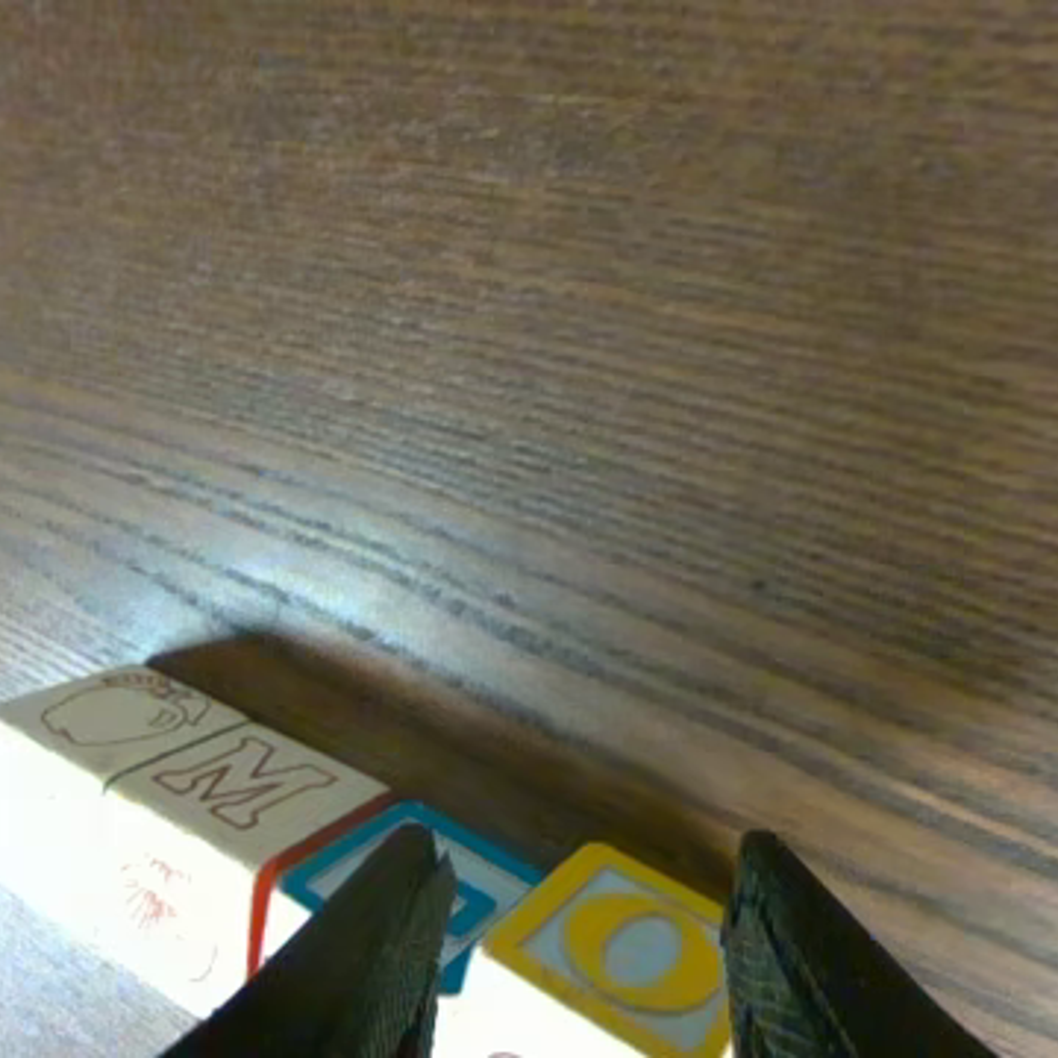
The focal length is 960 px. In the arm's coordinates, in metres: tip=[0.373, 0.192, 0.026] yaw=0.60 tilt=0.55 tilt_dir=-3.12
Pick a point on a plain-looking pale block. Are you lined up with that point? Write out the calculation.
Plain-looking pale block: pixel (69, 736)
Spot straight below the gripper: (702, 757)
Offset right in the image: about -0.095 m
Offset up in the image: about -0.006 m, after correcting for the viewing angle (in raw pixels, the point is above the landing spot)
Image right, in the arm's axes = (cos(yaw), sin(yaw)) = (cos(0.60), sin(0.60)) = (0.825, 0.565)
Image up, in the arm's axes = (-sin(yaw), cos(yaw)) = (-0.565, 0.825)
Move = offset right * image right + offset up * image up = -0.095 * (0.825, 0.565) + (-0.006) * (-0.565, 0.825) = (-0.075, -0.059) m
Target = tip + move = (0.373, 0.192) + (-0.075, -0.059) = (0.298, 0.133) m
Length of the move = sqrt((-0.075)^2 + (-0.059)^2) = 0.095 m
Lined up (within 0.02 m)? 0.095 >= 0.02, so no
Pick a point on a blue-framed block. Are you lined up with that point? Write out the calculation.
Blue-framed block: pixel (486, 862)
Spot straight below the gripper: (702, 757)
Offset right in the image: about -0.032 m
Offset up in the image: about -0.020 m
Image right, in the arm's axes = (cos(yaw), sin(yaw)) = (cos(0.60), sin(0.60)) = (0.825, 0.565)
Image up, in the arm's axes = (-sin(yaw), cos(yaw)) = (-0.565, 0.825)
Move = offset right * image right + offset up * image up = -0.032 * (0.825, 0.565) + (-0.020) * (-0.565, 0.825) = (-0.015, -0.035) m
Target = tip + move = (0.373, 0.192) + (-0.015, -0.035) = (0.358, 0.157) m
Length of the move = sqrt((-0.015)^2 + (-0.035)^2) = 0.038 m
Lined up (within 0.02 m)? 0.038 >= 0.02, so no
